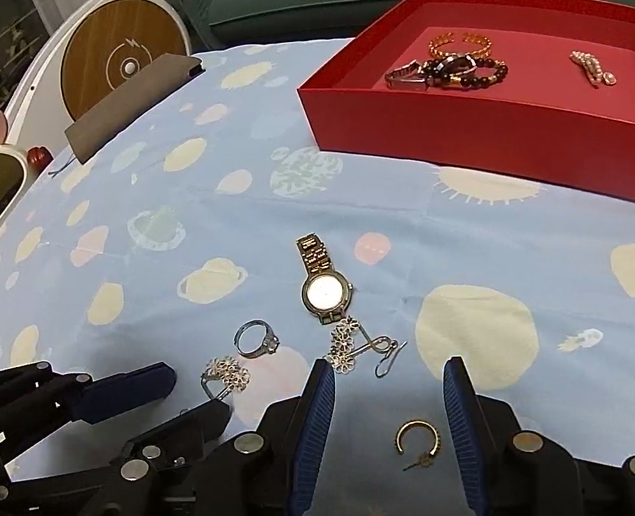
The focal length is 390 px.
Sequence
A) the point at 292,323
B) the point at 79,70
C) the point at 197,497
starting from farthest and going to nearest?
the point at 79,70, the point at 292,323, the point at 197,497

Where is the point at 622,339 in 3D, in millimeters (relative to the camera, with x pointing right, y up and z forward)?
(125, -35, 125)

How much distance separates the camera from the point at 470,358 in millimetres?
147

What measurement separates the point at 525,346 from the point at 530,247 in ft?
0.172

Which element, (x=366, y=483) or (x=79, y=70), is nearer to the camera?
(x=366, y=483)

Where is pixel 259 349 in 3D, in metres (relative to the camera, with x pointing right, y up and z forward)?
(-0.029, -0.043, 0.183)

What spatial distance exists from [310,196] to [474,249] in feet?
0.346

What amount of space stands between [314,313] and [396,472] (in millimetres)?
82

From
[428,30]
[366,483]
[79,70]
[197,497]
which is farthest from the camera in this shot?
[79,70]

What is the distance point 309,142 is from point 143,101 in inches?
12.23

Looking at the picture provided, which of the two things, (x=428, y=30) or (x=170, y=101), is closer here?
(x=428, y=30)

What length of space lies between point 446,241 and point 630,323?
0.098m

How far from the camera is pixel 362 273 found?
0.629ft

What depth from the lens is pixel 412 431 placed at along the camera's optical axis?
0.137 meters

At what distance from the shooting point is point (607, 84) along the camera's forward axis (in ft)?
0.748

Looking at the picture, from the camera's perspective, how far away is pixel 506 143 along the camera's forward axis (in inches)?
7.22

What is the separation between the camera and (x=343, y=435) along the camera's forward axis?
5.74 inches

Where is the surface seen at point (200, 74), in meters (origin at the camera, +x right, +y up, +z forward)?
(-0.166, 0.244, 0.476)

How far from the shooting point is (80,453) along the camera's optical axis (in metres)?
0.176

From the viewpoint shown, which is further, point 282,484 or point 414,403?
point 414,403

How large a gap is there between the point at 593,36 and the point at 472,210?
0.274m

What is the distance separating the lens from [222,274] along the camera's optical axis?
0.222 m

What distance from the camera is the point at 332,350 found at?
0.171 meters
